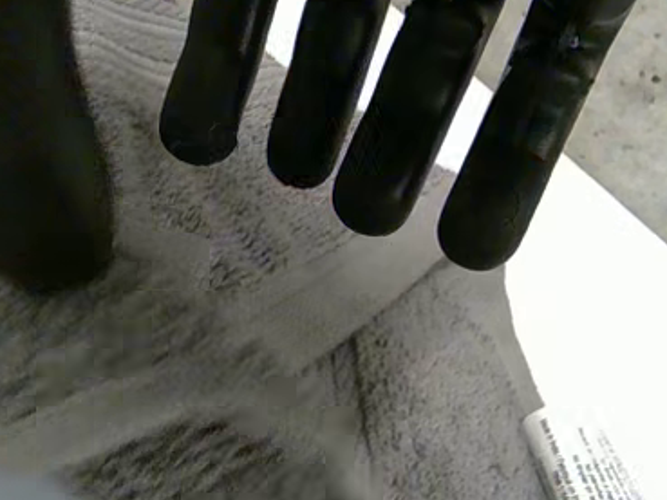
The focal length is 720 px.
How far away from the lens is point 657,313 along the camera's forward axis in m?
0.408

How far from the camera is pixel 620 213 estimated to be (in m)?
0.508

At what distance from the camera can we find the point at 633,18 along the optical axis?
514mm

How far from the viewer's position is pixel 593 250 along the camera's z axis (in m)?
0.418

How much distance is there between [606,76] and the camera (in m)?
0.529

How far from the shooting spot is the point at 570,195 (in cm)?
47.2

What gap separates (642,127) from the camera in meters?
0.524
